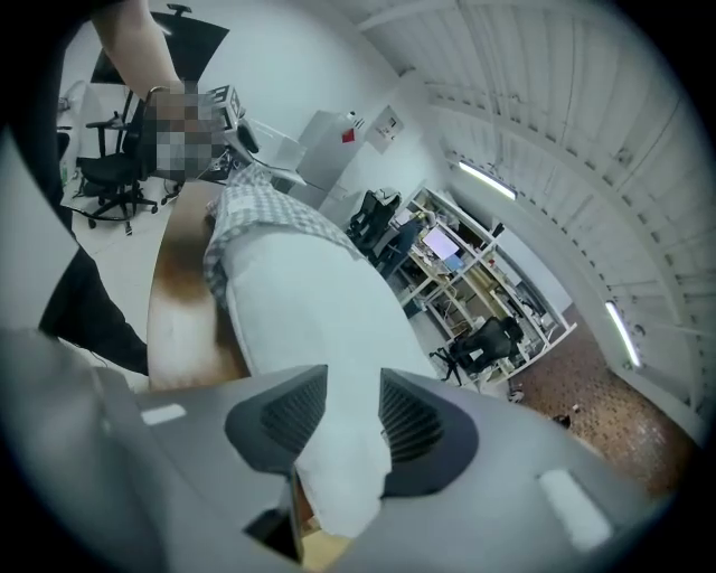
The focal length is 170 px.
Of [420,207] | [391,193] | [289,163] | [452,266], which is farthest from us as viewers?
[420,207]

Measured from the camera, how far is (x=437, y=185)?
3279mm

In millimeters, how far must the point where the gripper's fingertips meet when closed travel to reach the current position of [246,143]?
504

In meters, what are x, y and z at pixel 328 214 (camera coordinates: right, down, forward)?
(-0.462, -1.034, 2.498)

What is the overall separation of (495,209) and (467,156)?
117.3cm

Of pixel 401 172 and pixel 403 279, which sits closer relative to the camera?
pixel 401 172

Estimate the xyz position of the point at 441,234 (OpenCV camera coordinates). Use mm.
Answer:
(1364, -772, 2580)

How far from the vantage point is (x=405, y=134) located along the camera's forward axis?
6.570 ft

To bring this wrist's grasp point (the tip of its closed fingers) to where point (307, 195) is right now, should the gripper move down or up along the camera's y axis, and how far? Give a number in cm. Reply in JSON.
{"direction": "up", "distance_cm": 105.2}

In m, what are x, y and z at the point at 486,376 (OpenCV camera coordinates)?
(2.023, 1.510, 2.103)

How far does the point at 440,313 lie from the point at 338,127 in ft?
10.164

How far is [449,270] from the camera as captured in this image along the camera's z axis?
7.283ft

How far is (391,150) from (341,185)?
3.023 feet

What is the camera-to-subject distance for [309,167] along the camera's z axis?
5.067 feet

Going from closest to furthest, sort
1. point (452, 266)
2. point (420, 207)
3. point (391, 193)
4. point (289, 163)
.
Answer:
point (289, 163)
point (391, 193)
point (452, 266)
point (420, 207)

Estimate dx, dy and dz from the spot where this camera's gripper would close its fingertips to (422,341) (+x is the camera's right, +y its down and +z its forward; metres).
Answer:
(0.864, 0.759, 2.020)

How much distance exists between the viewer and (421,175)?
2834mm

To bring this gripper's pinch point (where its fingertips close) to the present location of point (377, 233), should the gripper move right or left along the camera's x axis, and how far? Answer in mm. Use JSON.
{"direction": "right", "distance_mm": 228}

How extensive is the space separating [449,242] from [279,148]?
2554 mm

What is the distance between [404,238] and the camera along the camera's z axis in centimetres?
217.7

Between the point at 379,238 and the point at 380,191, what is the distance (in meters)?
0.530

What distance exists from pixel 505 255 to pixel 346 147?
291.6 cm

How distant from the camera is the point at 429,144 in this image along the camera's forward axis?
2.336m

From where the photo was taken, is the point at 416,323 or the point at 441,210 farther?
the point at 441,210

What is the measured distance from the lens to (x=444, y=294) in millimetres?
2907

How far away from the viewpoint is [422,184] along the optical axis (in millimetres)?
3032

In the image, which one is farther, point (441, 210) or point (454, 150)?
point (441, 210)
